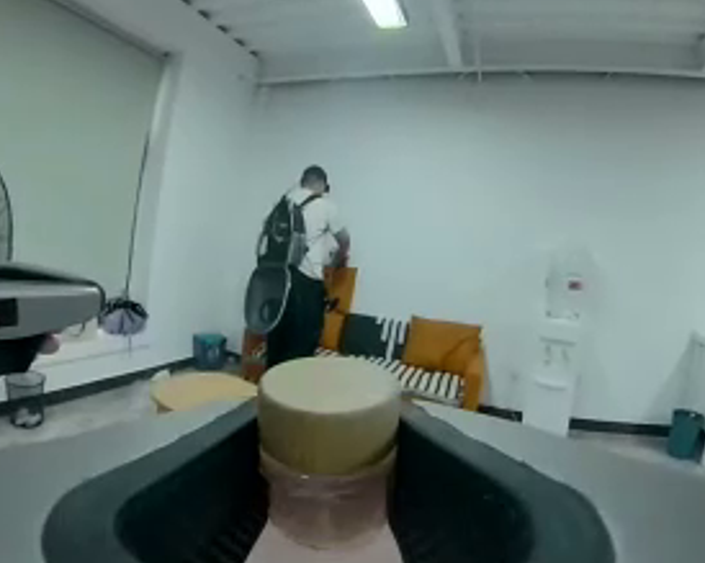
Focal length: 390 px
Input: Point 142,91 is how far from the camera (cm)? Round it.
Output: Its depth is about 253 centimetres.
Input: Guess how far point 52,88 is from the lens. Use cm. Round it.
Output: 188 centimetres.
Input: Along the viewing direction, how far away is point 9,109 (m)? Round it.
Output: Estimated at 1.67 metres.
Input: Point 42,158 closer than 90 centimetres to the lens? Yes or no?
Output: no
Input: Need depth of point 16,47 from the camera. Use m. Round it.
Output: Its depth is about 1.58 metres.
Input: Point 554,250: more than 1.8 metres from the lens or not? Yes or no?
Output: yes
